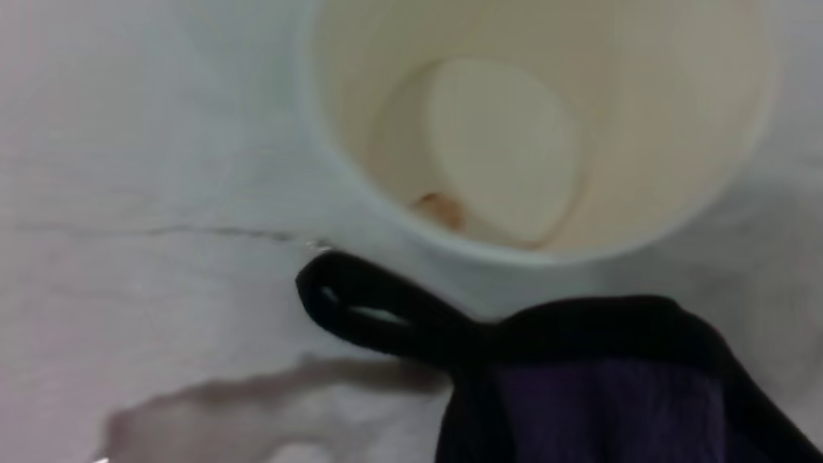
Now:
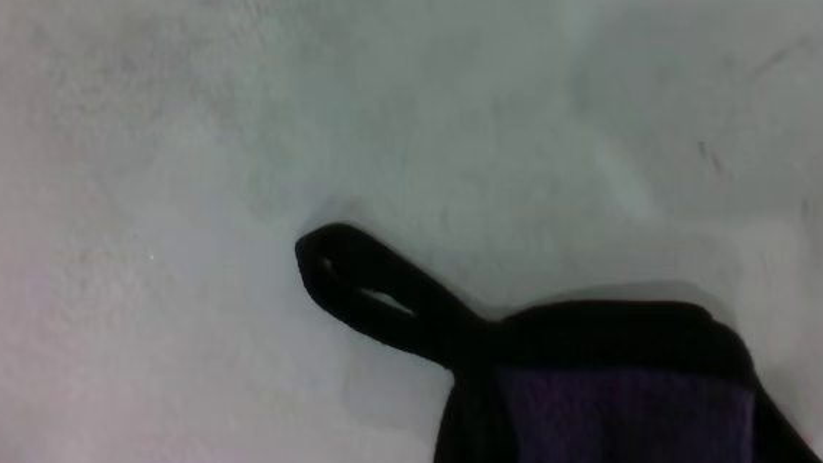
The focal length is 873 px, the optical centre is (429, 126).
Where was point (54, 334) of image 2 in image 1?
out of view
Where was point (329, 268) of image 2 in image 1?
moved
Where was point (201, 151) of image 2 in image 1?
out of view
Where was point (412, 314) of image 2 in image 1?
moved
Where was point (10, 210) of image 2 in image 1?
out of view
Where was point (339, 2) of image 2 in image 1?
out of view
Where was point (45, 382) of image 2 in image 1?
out of view
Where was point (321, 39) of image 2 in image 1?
out of view
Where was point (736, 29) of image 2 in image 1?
out of view
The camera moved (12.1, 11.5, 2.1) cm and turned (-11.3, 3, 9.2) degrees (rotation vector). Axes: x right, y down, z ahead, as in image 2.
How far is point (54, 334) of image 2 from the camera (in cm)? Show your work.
Same point in image 1: out of view, so can't triangulate
Depth by eye ≈ 18.7 cm
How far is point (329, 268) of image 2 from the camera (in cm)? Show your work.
Same point in image 1: it moved, so can't triangulate
Depth by eye ≈ 19.4 cm
